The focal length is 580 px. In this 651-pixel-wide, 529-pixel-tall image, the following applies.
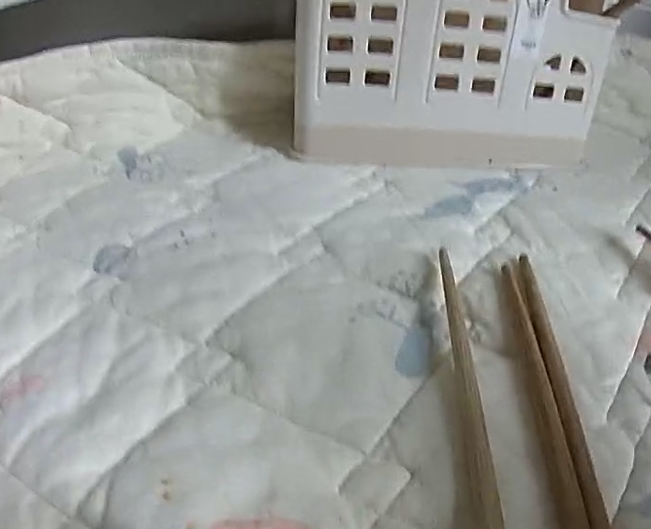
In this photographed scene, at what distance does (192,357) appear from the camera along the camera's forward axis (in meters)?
0.200

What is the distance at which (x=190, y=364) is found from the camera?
0.197 m

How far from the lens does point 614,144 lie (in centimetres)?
40.2

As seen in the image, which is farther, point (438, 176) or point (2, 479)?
point (438, 176)

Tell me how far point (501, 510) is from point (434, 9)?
25.7cm

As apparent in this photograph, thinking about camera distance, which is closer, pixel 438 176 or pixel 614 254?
pixel 614 254

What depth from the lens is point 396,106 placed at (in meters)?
0.325

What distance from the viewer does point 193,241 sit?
0.265 meters

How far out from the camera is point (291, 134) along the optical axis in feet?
1.229

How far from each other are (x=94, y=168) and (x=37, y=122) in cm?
6.9

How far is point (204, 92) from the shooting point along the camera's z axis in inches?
14.81

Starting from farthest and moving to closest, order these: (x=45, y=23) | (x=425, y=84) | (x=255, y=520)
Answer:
(x=45, y=23)
(x=425, y=84)
(x=255, y=520)

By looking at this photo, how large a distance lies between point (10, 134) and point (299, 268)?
257 millimetres

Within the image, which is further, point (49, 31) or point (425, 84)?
point (49, 31)

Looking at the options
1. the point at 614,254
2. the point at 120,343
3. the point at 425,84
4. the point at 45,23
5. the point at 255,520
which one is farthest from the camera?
the point at 45,23

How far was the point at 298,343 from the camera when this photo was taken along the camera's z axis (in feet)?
0.673

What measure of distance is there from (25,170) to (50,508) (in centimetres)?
27.0

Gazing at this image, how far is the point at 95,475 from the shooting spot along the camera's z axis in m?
0.157

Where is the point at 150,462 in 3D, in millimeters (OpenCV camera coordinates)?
(-54, 56, 161)

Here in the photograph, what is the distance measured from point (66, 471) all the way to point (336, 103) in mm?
243

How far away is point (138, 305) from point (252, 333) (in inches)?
2.08

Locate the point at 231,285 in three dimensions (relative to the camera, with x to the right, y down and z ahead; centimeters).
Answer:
(-3.8, 0.8, 23.5)

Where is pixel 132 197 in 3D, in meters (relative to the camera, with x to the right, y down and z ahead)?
(-0.107, -0.040, 0.306)
